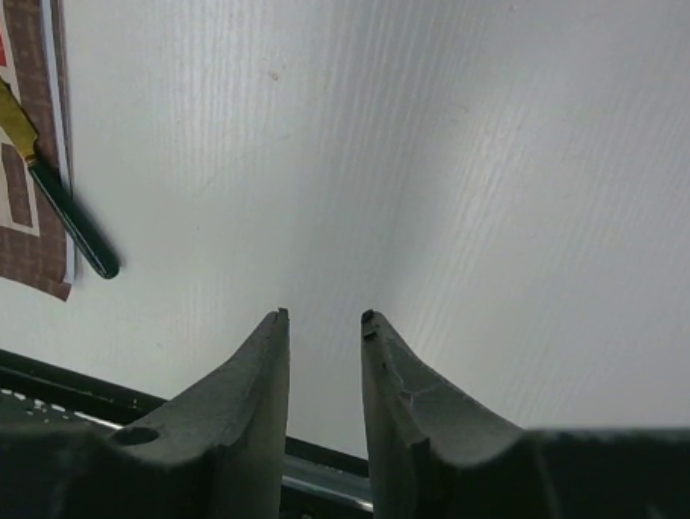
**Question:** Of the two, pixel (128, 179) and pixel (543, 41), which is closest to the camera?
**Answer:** Pixel (543, 41)

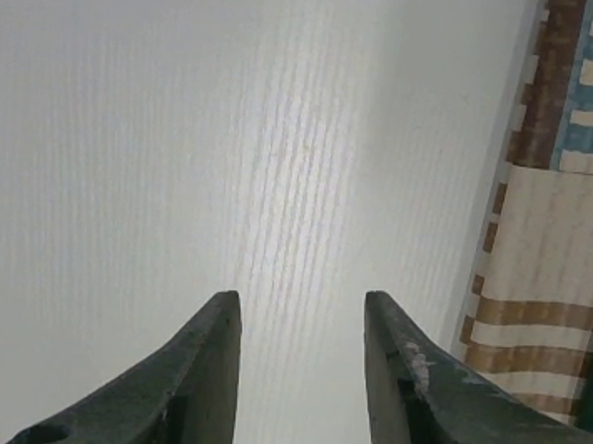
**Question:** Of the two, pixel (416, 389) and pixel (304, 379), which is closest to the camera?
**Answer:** Pixel (416, 389)

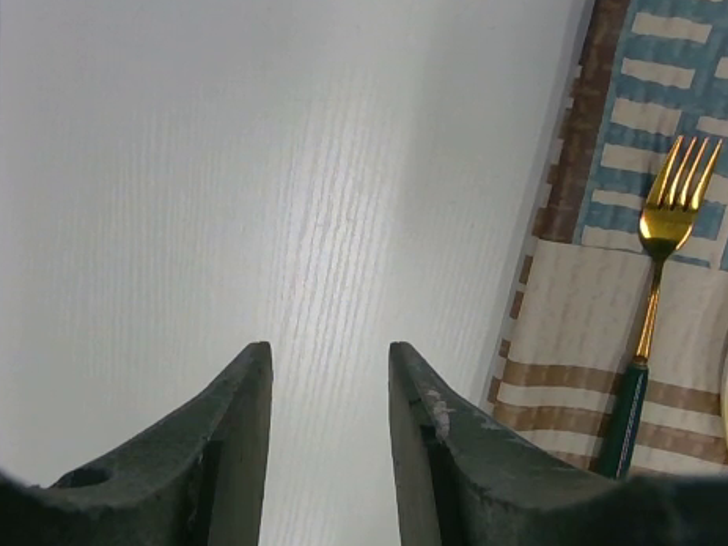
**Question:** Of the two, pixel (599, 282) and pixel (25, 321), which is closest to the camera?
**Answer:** Pixel (599, 282)

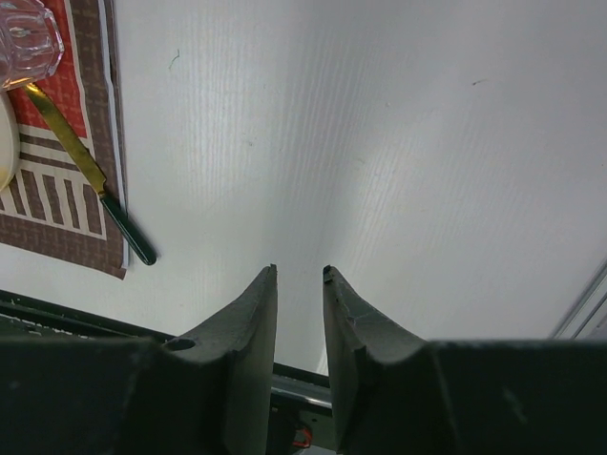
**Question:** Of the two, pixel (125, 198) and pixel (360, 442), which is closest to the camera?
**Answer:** Pixel (360, 442)

